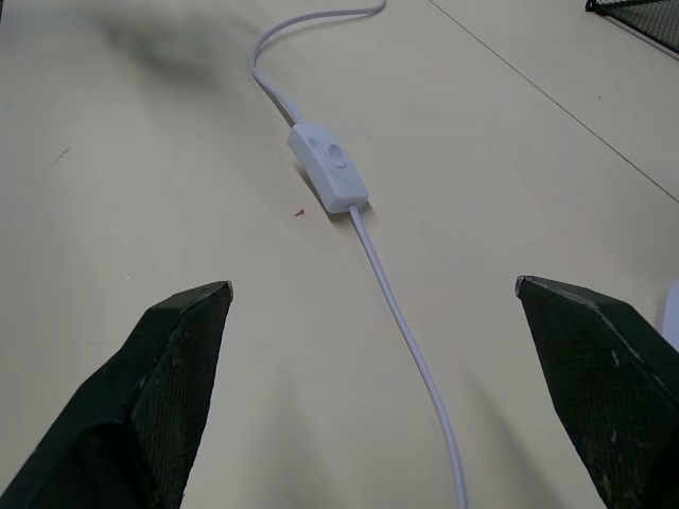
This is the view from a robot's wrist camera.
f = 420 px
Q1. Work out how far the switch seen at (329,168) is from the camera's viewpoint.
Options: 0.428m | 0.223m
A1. 0.223m

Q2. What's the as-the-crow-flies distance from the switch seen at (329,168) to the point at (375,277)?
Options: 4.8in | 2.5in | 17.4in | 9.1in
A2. 2.5in

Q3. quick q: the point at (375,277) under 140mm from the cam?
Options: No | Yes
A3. No

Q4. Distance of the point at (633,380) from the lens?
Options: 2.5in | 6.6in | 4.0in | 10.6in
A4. 2.5in

